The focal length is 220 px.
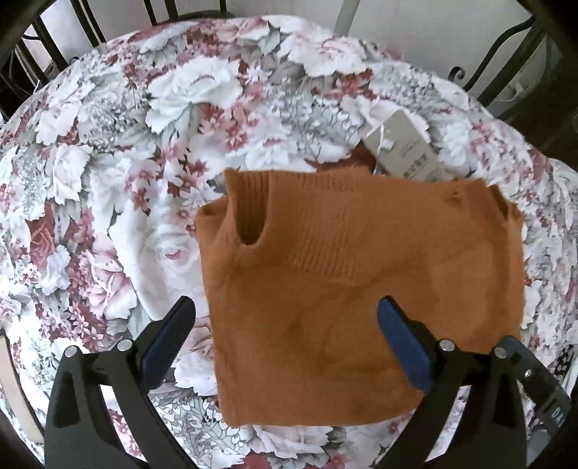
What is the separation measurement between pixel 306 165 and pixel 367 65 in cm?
14.6

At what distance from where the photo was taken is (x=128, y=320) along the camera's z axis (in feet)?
0.462

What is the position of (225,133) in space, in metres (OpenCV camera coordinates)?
(-0.050, -0.087, 0.167)

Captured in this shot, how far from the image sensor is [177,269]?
151mm

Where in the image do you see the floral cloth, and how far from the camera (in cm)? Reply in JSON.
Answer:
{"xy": [108, 162], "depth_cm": 14.9}

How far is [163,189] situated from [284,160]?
98 mm

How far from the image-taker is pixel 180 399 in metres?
0.131

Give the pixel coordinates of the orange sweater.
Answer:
[346, 274]

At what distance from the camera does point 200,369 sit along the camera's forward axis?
0.140 m

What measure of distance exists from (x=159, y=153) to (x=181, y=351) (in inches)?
6.48

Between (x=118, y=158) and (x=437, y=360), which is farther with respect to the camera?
(x=118, y=158)

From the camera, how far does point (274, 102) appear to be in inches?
6.57

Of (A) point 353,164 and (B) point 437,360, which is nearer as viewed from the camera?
(B) point 437,360

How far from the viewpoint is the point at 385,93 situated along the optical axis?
0.595ft

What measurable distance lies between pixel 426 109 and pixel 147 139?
0.907ft

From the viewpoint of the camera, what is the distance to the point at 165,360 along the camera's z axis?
0.072 m

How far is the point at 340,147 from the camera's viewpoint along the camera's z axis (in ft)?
0.562

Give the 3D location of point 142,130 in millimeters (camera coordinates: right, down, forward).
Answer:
(-137, -104, 164)
